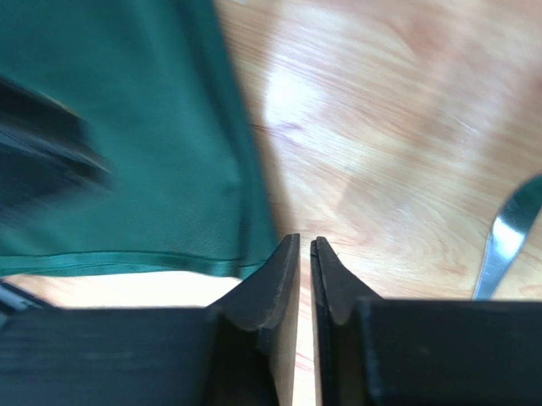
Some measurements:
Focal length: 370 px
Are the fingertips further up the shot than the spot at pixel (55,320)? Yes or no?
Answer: Yes.
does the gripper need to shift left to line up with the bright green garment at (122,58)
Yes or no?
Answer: yes
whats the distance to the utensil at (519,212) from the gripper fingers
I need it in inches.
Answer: That's about 3.8 in.
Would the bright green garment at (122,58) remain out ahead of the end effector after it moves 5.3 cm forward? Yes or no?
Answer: yes
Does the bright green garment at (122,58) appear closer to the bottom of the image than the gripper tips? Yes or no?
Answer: No.
